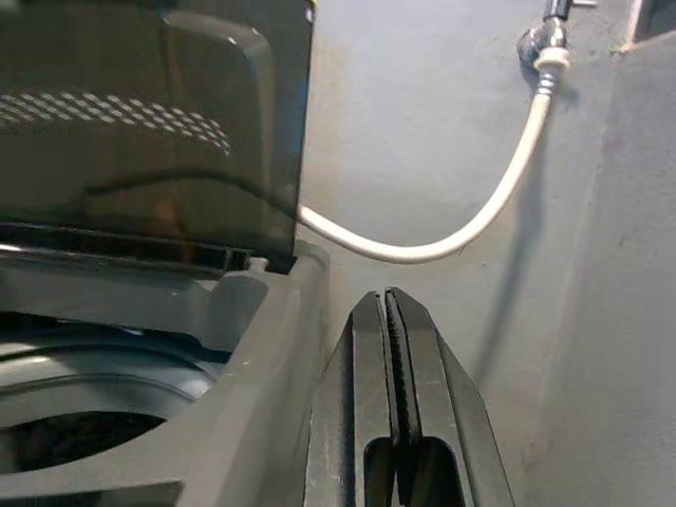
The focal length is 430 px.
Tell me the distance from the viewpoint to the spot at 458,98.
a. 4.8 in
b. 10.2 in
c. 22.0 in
c

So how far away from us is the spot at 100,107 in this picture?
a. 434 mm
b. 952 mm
a

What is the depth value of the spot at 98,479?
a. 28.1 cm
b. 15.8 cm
b

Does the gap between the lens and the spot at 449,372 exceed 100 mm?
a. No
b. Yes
a

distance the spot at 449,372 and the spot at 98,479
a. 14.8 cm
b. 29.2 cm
a

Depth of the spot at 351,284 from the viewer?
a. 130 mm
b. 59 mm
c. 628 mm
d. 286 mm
c

